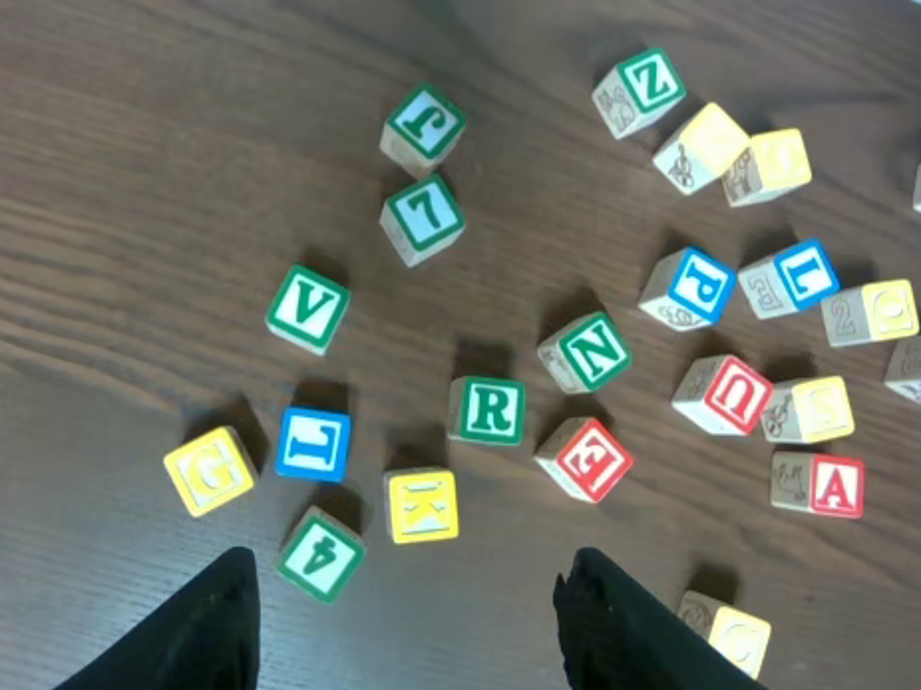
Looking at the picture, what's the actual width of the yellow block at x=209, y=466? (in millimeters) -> 30 millimeters
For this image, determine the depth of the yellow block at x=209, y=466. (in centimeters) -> 28 centimeters
